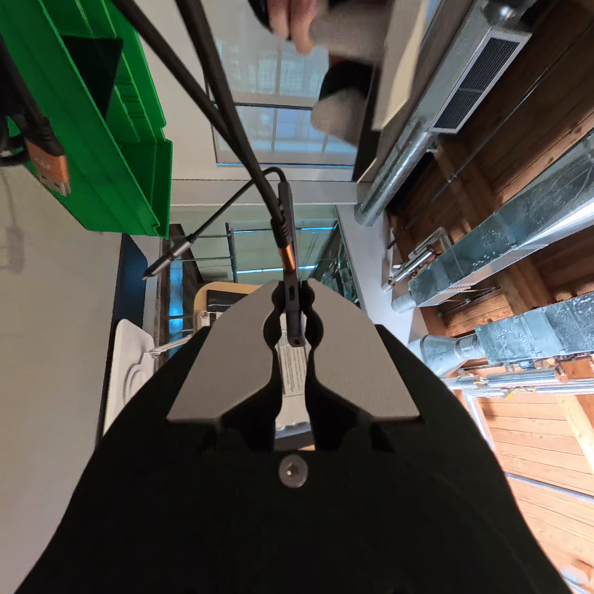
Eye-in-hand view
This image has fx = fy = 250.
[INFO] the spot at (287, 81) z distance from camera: 2.5 m
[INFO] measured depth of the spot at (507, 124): 2.3 m
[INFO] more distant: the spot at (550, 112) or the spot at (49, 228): the spot at (550, 112)
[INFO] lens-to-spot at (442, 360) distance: 2.5 m
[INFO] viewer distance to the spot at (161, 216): 0.4 m
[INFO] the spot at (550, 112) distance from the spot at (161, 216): 3.1 m
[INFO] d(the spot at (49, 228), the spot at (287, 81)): 3.1 m
